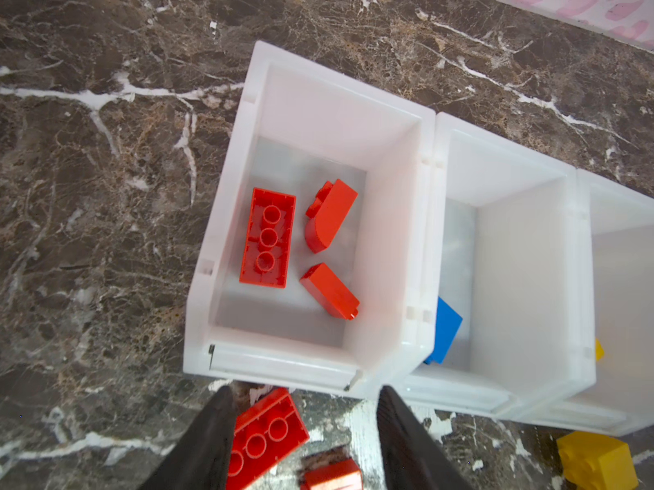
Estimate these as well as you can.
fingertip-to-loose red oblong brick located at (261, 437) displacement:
Left 1.0 inches; down 3.8 inches; forward 1.8 inches.
